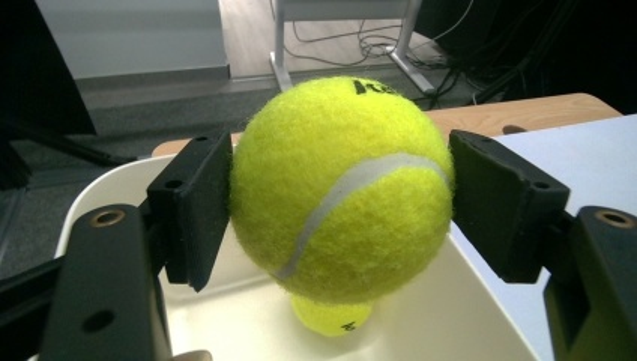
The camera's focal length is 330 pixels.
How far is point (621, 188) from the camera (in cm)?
42.9
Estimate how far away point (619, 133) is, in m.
0.520
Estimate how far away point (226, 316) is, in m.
0.268
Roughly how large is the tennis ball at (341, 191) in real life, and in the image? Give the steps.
Real size ≈ 5.3 cm
Edge pixels: (341, 77), (341, 303)
Size in the image = 303 - 77 = 226 px
